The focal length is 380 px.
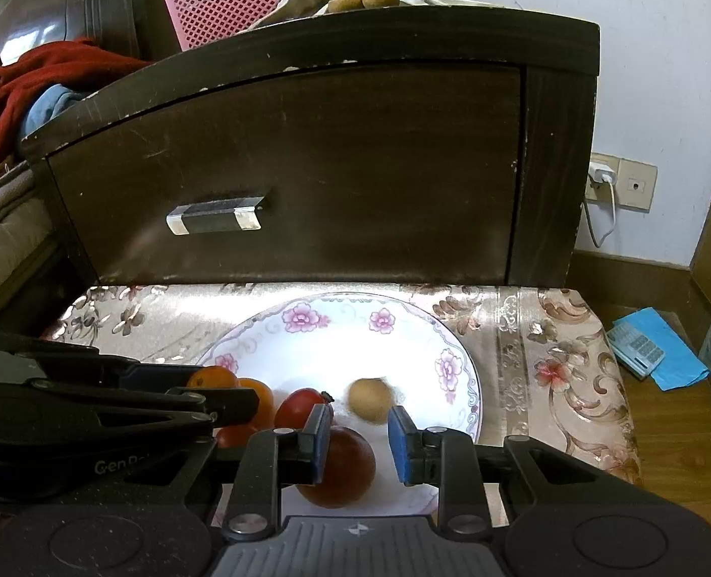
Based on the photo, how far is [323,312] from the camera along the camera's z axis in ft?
0.846

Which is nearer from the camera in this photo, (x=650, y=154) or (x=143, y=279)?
(x=143, y=279)

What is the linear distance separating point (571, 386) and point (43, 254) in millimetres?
569

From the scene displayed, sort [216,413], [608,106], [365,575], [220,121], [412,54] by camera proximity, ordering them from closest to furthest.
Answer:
1. [365,575]
2. [216,413]
3. [412,54]
4. [220,121]
5. [608,106]

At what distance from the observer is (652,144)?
453mm

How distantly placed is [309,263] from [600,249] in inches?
22.77

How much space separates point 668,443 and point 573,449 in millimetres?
440

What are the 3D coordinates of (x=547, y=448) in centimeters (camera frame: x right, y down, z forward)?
(4.6, 3.7, 7.5)

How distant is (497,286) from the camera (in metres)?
0.265

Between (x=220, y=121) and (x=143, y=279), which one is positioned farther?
(x=143, y=279)

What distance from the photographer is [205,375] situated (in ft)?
0.576

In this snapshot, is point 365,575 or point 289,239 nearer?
point 365,575

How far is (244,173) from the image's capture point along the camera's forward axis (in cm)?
25.9

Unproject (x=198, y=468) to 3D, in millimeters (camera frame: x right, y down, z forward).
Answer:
(-35, 38, 70)

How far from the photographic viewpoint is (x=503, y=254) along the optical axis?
0.250 meters

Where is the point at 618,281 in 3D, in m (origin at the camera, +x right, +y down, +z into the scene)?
(0.516, -0.025, 0.605)

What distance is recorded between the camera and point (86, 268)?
1.224 feet

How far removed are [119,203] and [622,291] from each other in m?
0.824

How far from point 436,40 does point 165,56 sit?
503mm

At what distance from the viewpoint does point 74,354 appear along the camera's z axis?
13.3cm

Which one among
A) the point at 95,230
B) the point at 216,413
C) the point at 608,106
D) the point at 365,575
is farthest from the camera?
the point at 608,106

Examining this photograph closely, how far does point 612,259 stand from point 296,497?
68.6 cm

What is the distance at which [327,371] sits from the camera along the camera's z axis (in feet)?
0.773
